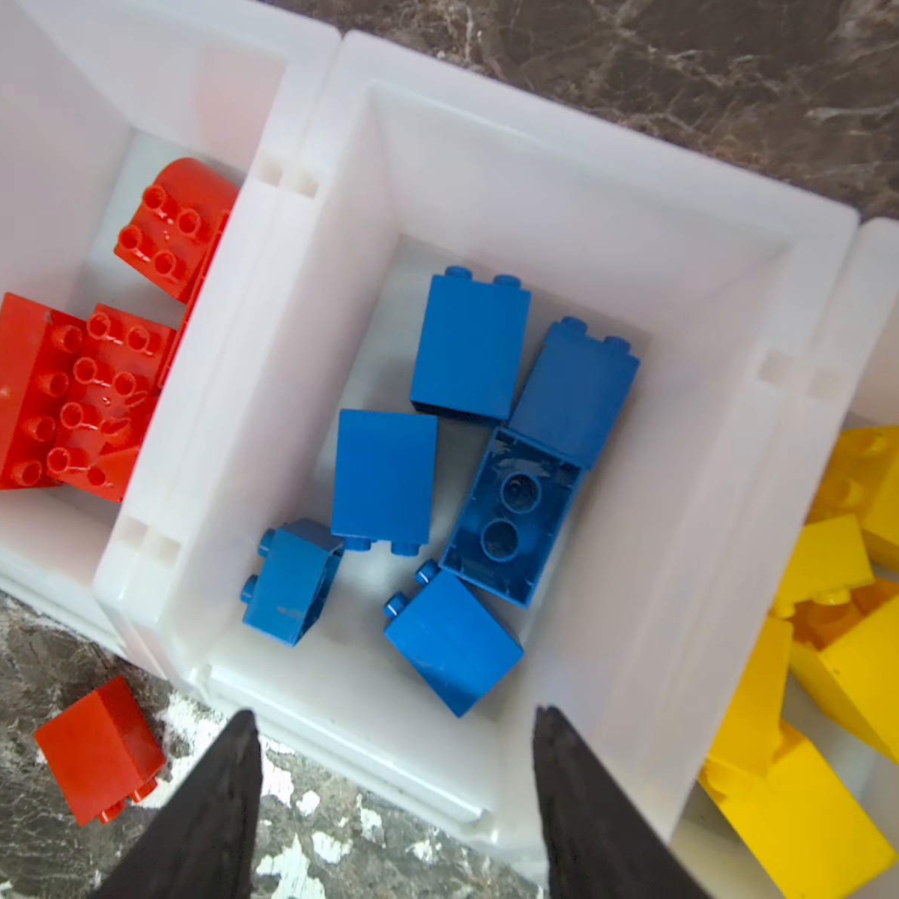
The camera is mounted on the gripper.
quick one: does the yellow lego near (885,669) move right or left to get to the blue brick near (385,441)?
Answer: left
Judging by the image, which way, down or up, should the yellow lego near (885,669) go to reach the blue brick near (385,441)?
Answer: up
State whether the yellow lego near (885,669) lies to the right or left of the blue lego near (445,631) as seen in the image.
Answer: right
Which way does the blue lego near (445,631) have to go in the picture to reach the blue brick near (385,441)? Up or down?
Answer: up
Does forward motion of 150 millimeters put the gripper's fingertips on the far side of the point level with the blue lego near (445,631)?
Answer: yes
